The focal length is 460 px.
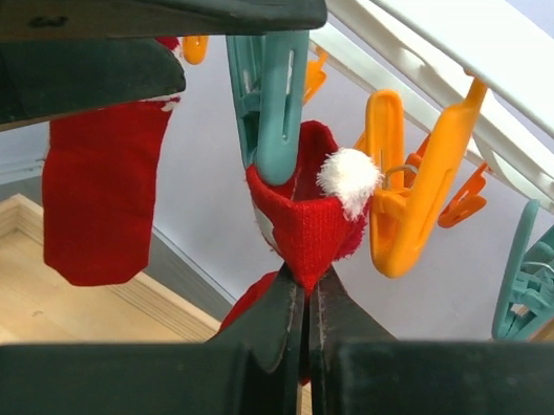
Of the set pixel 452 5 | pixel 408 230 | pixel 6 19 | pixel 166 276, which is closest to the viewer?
pixel 6 19

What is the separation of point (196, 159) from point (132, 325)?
0.253 meters

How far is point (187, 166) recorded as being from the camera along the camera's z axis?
0.711m

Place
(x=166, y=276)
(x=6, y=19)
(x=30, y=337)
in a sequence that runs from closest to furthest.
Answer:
(x=6, y=19), (x=30, y=337), (x=166, y=276)

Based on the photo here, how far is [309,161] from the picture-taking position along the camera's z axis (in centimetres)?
13.3

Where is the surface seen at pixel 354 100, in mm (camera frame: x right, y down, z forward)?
(94, -130, 544)

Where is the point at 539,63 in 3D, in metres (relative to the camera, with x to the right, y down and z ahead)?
(0.061, -0.033, 0.100)

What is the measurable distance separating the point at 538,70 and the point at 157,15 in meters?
0.084

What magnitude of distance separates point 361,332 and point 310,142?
6.7cm

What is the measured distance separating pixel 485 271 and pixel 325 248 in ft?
1.496

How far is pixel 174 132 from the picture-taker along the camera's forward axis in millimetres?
706

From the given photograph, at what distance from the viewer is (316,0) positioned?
4.34 inches

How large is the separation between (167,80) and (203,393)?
0.530ft

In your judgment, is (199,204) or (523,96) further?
(199,204)

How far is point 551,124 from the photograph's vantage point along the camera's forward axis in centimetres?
10.3

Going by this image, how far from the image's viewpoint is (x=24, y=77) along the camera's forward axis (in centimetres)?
14.7

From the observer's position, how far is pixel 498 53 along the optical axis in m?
0.101

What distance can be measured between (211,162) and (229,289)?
8.02 inches

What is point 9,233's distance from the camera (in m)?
0.627

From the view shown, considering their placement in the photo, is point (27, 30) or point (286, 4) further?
point (286, 4)

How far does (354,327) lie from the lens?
3.46 inches

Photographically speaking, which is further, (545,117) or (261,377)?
(545,117)

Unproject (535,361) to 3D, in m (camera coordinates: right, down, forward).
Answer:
(0.019, 0.011, 0.032)
